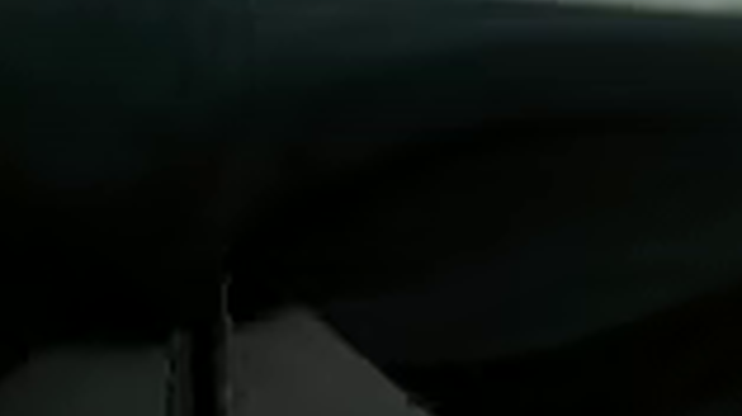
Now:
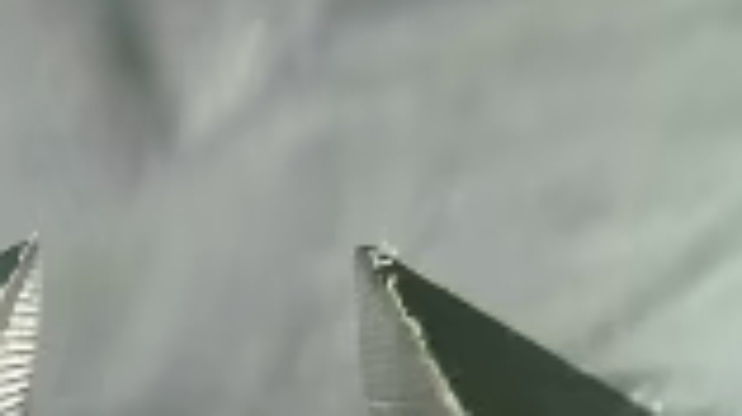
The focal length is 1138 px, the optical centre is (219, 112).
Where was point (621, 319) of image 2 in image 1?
out of view
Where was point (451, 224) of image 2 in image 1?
out of view
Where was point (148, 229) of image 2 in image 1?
out of view
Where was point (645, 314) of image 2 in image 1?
out of view
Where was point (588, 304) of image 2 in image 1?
out of view
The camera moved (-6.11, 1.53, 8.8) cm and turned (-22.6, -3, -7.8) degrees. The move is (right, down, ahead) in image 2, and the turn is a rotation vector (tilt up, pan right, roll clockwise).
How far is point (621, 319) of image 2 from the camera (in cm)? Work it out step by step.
Same point in image 1: out of view, so can't triangulate
Depth ≈ 36.9 cm
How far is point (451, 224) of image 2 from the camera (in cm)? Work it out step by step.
Same point in image 1: out of view, so can't triangulate
Depth ≈ 30.5 cm
